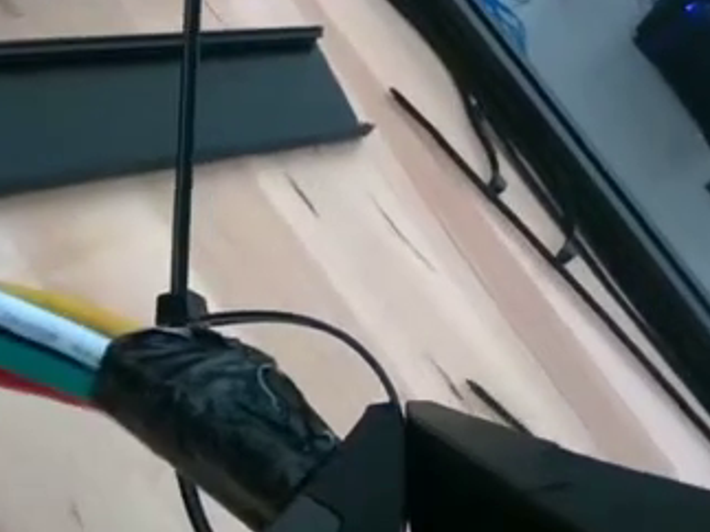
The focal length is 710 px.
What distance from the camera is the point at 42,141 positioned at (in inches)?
8.90

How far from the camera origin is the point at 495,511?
0.220 feet

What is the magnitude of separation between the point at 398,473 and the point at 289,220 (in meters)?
0.192

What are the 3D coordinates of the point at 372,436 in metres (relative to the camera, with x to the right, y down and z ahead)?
(0.002, 0.022, 0.090)

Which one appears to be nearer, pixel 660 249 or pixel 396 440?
pixel 396 440

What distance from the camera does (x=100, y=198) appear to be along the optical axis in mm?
230

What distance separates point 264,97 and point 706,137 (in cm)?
233.0

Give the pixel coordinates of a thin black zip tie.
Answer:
(183, 128)

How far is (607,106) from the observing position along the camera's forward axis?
208.5 cm

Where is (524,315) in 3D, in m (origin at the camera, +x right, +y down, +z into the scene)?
(0.071, 0.021, 0.301)

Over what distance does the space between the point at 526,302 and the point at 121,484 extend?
183mm

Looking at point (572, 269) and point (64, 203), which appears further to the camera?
point (572, 269)

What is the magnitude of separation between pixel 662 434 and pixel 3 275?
0.268 metres

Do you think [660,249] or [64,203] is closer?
[64,203]

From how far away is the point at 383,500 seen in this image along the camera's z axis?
0.234 ft

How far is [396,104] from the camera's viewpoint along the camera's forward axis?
322 mm

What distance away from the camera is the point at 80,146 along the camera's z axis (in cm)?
23.2

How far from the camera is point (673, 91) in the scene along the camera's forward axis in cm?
231.2
